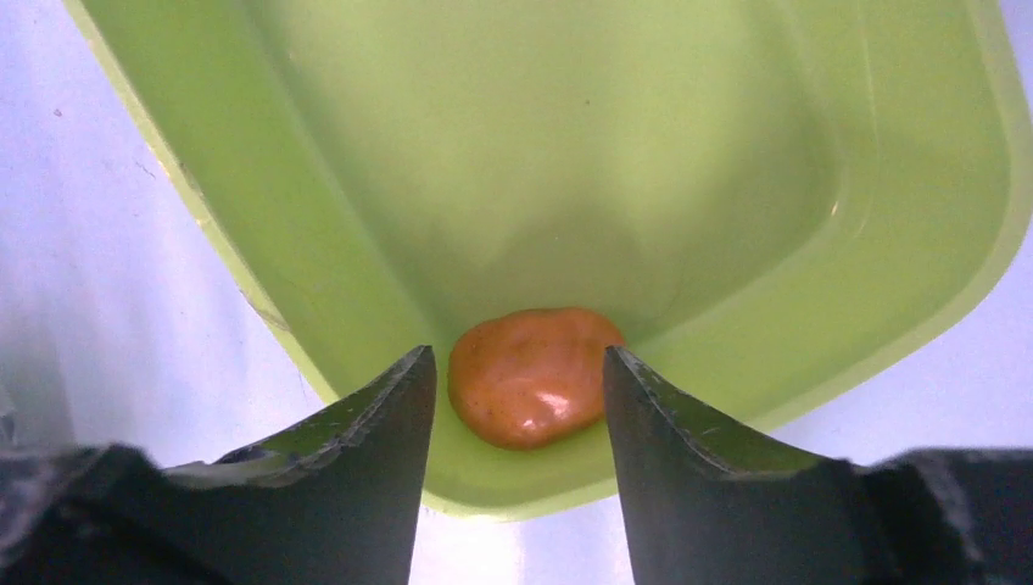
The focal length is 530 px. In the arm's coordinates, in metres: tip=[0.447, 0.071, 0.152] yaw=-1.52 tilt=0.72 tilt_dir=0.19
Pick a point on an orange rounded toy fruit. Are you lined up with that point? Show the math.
Orange rounded toy fruit: at (525, 360)
Where the gripper would land if lowered straight down: (550, 284)
Gap right in the picture ≈ -0.006 m
Gap up in the picture ≈ -0.026 m
Picture right, in the arm's axes = (cos(yaw), sin(yaw)) = (cos(-1.52), sin(-1.52)) = (0.051, -0.999)
Picture up, in the arm's axes = (-sin(yaw), cos(yaw)) = (0.999, 0.051)
Move = gap right × picture right + gap up × picture up = -0.006 × (0.051, -0.999) + (-0.026) × (0.999, 0.051) = (-0.026, 0.005) m
Goal = tip + move = (0.447, 0.071) + (-0.026, 0.005) = (0.421, 0.076) m
Distance to move = √((-0.026)² + 0.005²) = 0.026 m
Lined up (within 0.02 m)? 0.026 ≥ 0.02, so no
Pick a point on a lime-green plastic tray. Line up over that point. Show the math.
Lime-green plastic tray: at (722, 170)
Where the gripper would land if lowered straight down: (550, 284)
Gap right in the picture ≈ 0.085 m
Gap up in the picture ≈ 0.060 m
Picture right, in the arm's axes = (cos(yaw), sin(yaw)) = (cos(-1.52), sin(-1.52)) = (0.051, -0.999)
Picture up, in the arm's axes = (-sin(yaw), cos(yaw)) = (0.999, 0.051)
Move = gap right × picture right + gap up × picture up = 0.085 × (0.051, -0.999) + 0.060 × (0.999, 0.051) = (0.064, -0.082) m
Goal = tip + move = (0.447, 0.071) + (0.064, -0.082) = (0.511, -0.011) m
Distance to move = √(0.064² + (-0.082)²) = 0.104 m
Lined up already (within 0.02 m)? 0.104 ≥ 0.02, so no
